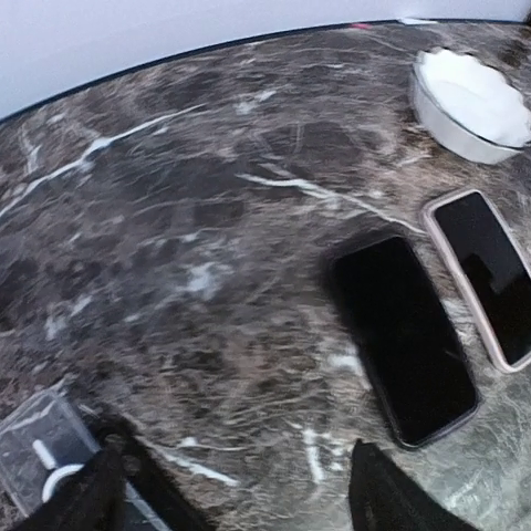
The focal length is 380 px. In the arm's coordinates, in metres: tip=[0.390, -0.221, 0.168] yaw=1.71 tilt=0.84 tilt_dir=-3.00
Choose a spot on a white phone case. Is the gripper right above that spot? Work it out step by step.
White phone case: pixel (431, 226)
Going straight down, the gripper lands at: (236, 444)
Error right in the image: about 0.162 m
Error up in the image: about 0.154 m
Image right, in the arm's axes = (cos(yaw), sin(yaw)) = (cos(1.71), sin(1.71)) = (-0.139, 0.990)
Image up, in the arm's axes = (-sin(yaw), cos(yaw)) = (-0.990, -0.139)
Move = error right * image right + error up * image up = 0.162 * (-0.139, 0.990) + 0.154 * (-0.990, -0.139) = (-0.175, 0.139) m
New position = tip + move = (0.390, -0.221) + (-0.175, 0.139) = (0.215, -0.082) m
Length of the move = sqrt((-0.175)^2 + 0.139^2) = 0.223 m
Lined up (within 0.02 m)? 0.223 >= 0.02, so no
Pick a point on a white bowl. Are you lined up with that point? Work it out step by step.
White bowl: pixel (481, 121)
Going straight down, the gripper lands at: (236, 444)
Error right in the image: about 0.266 m
Error up in the image: about 0.281 m
Image right, in the arm's axes = (cos(yaw), sin(yaw)) = (cos(1.71), sin(1.71)) = (-0.139, 0.990)
Image up, in the arm's axes = (-sin(yaw), cos(yaw)) = (-0.990, -0.139)
Move = error right * image right + error up * image up = 0.266 * (-0.139, 0.990) + 0.281 * (-0.990, -0.139) = (-0.315, 0.224) m
New position = tip + move = (0.390, -0.221) + (-0.315, 0.224) = (0.075, 0.003) m
Length of the move = sqrt((-0.315)^2 + 0.224^2) = 0.387 m
Lined up (within 0.02 m)? 0.387 >= 0.02, so no
